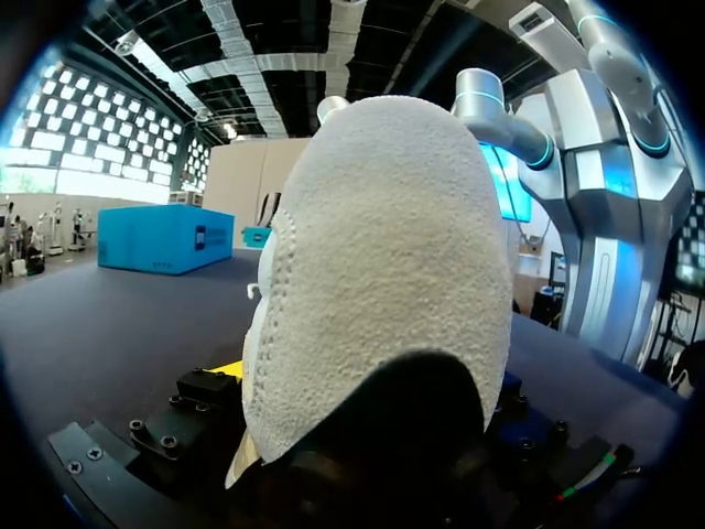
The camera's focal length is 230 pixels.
**Question:** Depth to point (294,153), please.
**Answer:** From where the picture was taken, point (294,153) is about 2.20 m away.

**Question:** Would you say point (153,250) or point (203,164) is farther from the camera?
**Answer:** Between point (153,250) and point (203,164), the one lying at greater depth is point (203,164).

**Question:** Which object has the greater depth, point (159,276) or point (196,110)?
**Answer:** Of point (159,276) and point (196,110), the more distant from the viewpoint is point (196,110).

**Question:** From the camera's point of view, is point (240,112) or point (275,155) farther away?
**Answer:** Checking point (275,155) against point (240,112), the farther from the camera turns out to be point (240,112).

**Question:** Point (153,250) to point (159,276), how far?
**Answer:** As the crow flies, point (153,250) to point (159,276) is 0.06 m.

